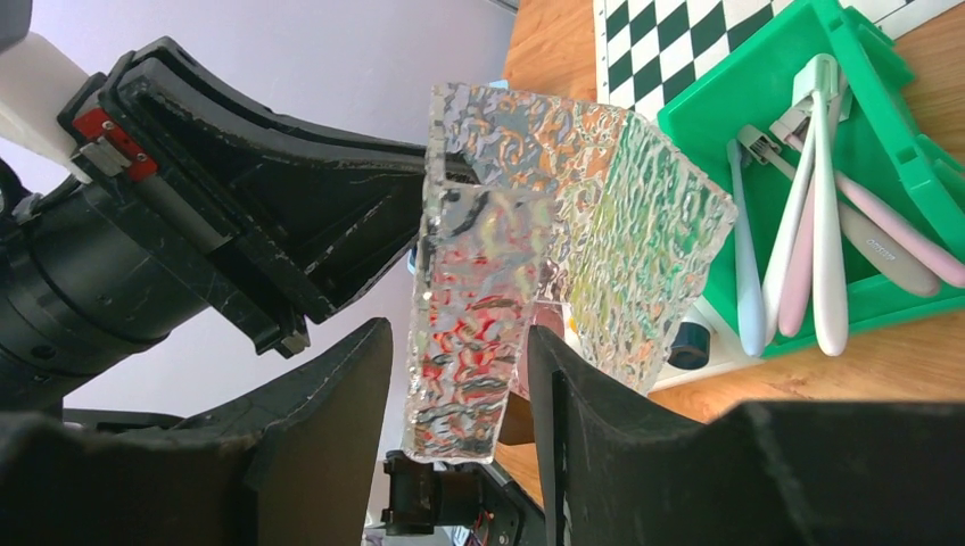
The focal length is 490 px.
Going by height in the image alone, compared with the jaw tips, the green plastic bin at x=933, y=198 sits higher.
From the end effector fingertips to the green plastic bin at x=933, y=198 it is 0.21 m.
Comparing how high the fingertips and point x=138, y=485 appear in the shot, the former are higher.
